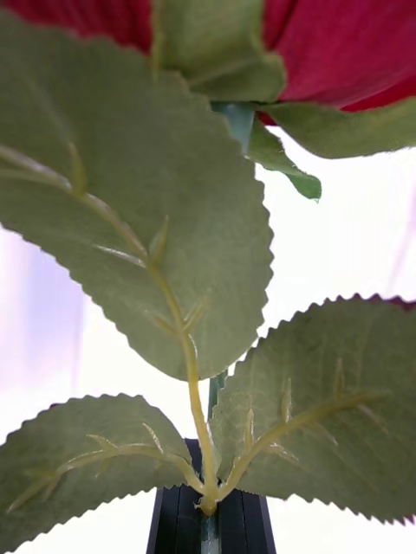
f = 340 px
- Now determine: the point at (359, 286) or the point at (87, 537), which is farther from the camera? Format: JSON
- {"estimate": "point at (87, 537)"}
- How far into the scene is the point at (124, 369), counting from the camera (cm)? Format: JSON
- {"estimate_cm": 30.6}
- What's the camera depth reading for the point at (23, 293) (cm)? Format: JSON
- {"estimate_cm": 27.7}
- Less than 18 centimeters from the camera: is that where the point at (387, 253) is? Format: JSON
- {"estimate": false}
- Could you estimate how far the point at (36, 287) is from the camera (cm)? Format: JSON
- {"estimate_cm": 27.7}
- Using depth, how far is the point at (23, 293) from the point at (124, 369) (cm)? Format: JSON
- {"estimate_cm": 10.7}
